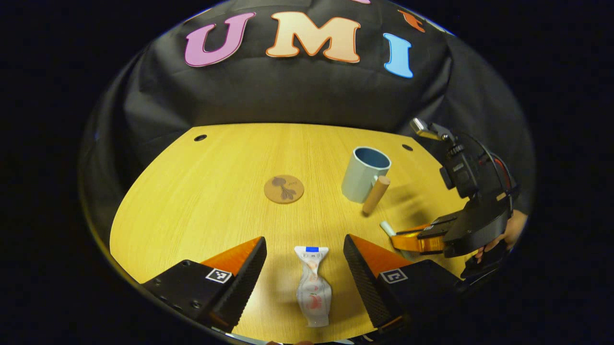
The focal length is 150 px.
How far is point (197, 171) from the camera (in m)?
0.312
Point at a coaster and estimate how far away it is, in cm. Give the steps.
Location: (283, 189)
Opposite edges: (264, 189), (303, 189)
Span in pixels = 303 - 264 = 39 px
Physical span ≈ 7.8 cm
Distance from the camera = focal length × physical span / span in pixels = 150 × 7.8 / 39 = 30.0 cm
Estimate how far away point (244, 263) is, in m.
0.085
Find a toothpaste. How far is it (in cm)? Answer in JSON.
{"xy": [312, 288], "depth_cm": 13.3}
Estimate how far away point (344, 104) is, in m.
0.545
